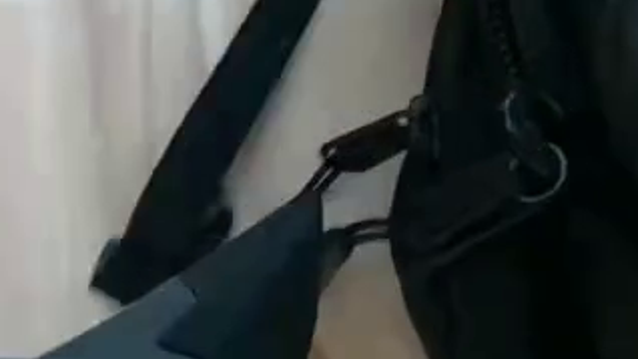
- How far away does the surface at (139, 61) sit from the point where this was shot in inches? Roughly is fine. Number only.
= 7
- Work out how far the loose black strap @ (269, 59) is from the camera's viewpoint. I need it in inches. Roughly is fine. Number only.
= 6
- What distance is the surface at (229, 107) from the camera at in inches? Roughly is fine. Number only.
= 6
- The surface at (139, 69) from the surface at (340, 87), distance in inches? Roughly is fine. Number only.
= 2
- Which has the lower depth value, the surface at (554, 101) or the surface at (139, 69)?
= surface at (554, 101)
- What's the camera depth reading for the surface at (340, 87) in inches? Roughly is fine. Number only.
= 7
